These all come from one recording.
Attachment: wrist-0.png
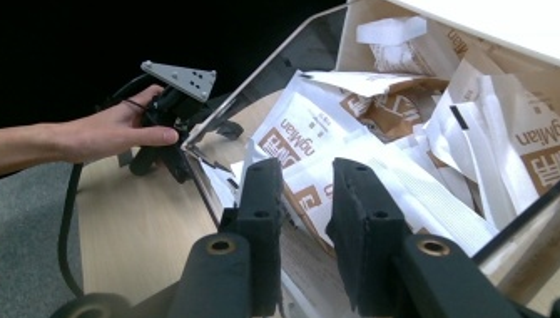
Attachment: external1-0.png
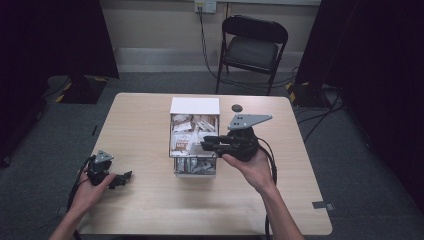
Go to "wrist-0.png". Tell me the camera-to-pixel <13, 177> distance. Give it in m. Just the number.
1.597
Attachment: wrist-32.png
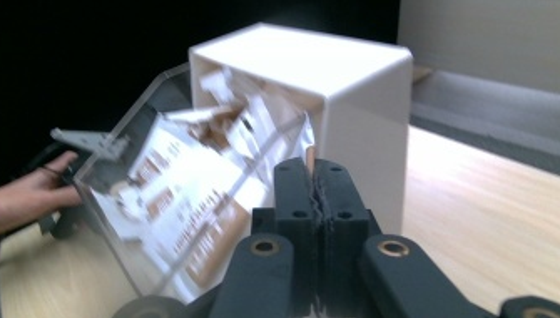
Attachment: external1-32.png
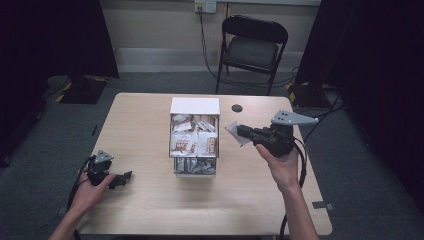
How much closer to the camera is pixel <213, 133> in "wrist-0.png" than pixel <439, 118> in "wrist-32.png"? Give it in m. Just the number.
1.813
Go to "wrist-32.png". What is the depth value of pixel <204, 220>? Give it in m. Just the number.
0.180
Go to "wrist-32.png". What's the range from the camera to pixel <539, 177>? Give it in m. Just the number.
0.456
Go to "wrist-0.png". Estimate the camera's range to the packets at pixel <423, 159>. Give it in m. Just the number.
0.140
